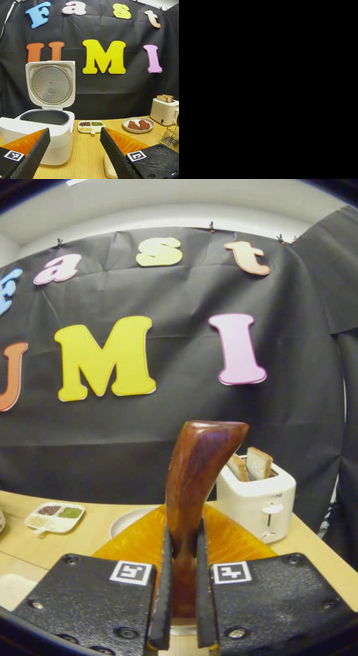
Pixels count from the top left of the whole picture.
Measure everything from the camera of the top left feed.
I wonder if point (114, 30) is further away from the camera than the white toaster at (164, 111). (Y/N)
Y
Point (119, 50) is how far from the camera?
approximately 80.7 cm
Is the separation between point (21, 30) and the camera under 30 cm? (Y/N)
N
